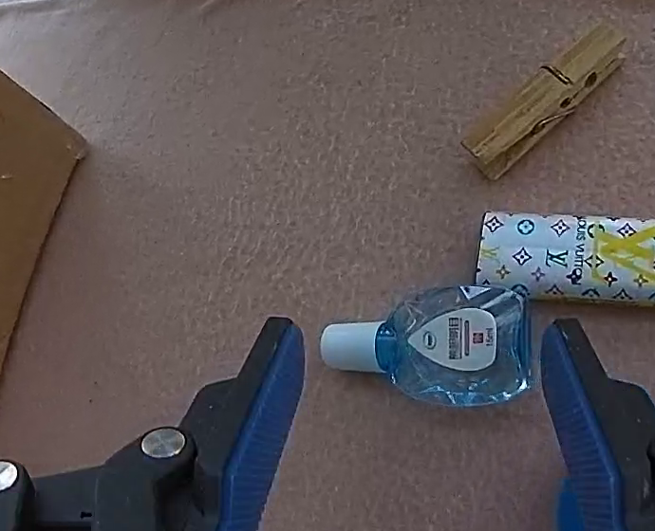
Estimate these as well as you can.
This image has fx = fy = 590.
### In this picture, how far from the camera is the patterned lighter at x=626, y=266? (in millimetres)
132 millimeters.

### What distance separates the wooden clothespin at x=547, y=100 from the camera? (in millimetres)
152 millimeters.

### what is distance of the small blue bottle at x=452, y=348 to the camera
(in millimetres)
138 millimeters.

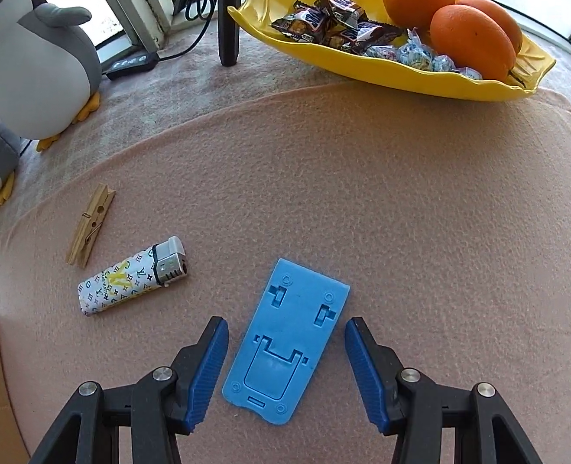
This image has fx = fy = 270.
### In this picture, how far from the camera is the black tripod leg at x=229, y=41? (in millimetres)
176 millimeters.

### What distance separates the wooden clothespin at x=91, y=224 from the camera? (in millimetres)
146 millimeters.

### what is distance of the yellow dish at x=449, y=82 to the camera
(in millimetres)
104 millimeters.

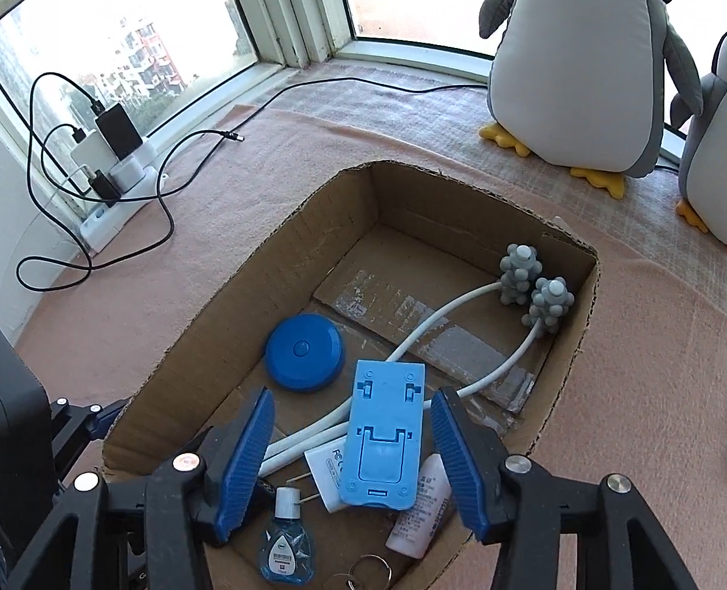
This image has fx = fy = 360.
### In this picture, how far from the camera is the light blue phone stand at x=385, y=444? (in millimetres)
163 millimeters.

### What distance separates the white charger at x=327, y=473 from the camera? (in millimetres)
161 millimeters.

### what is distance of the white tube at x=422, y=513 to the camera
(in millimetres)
146 millimeters.

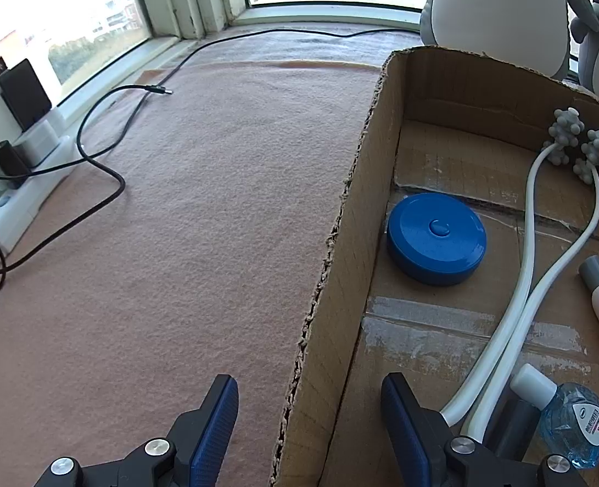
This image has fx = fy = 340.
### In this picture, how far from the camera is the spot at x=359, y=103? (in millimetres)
259 millimeters.

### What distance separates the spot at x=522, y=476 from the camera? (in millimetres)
56 millimeters.

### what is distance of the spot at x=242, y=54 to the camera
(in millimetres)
370 millimeters.

